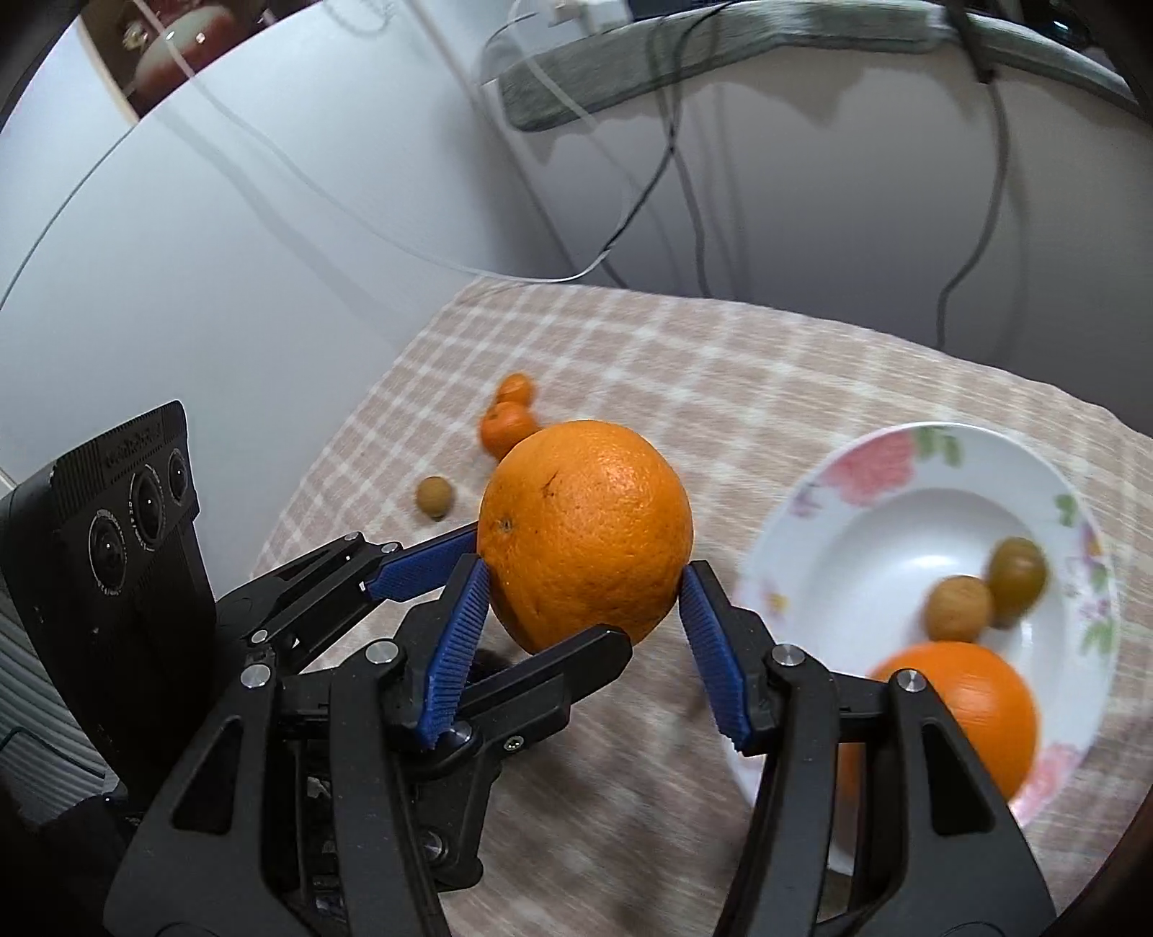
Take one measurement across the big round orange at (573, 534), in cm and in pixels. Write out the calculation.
Real span ≈ 6.0 cm
Endpoints: (478, 543), (692, 525)
Apparent span = √((692 - 478)² + (543 - 525)²) = 215 px
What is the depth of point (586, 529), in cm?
10.6
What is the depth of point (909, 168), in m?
0.21
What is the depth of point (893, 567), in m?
0.15
